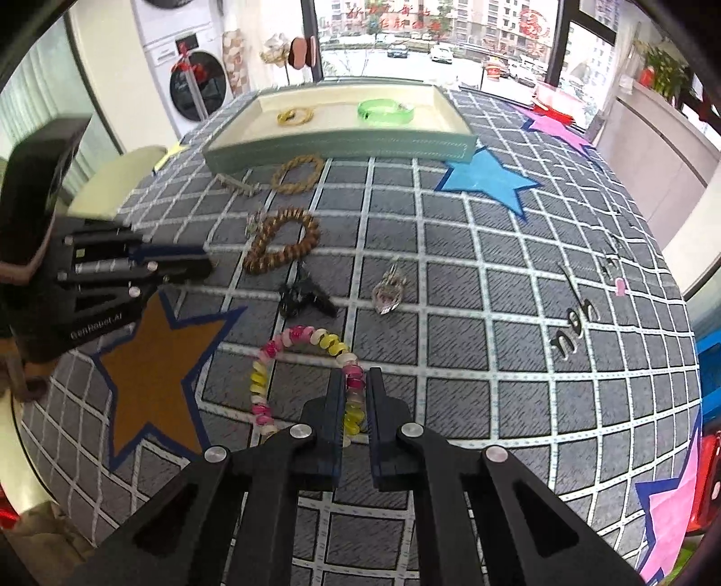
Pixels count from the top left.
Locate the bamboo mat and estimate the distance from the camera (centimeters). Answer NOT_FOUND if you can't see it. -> NOT_FOUND
How far back from the lens is the checked mat at pixel (x=473, y=280)? Tell me briefly. Answer NOT_FOUND if you can't see it. -> It's roughly 17.3 cm from the lens.
Give the pixel coordinates of a black clip. Answer NOT_FOUND if you can't see it. -> (x=302, y=295)
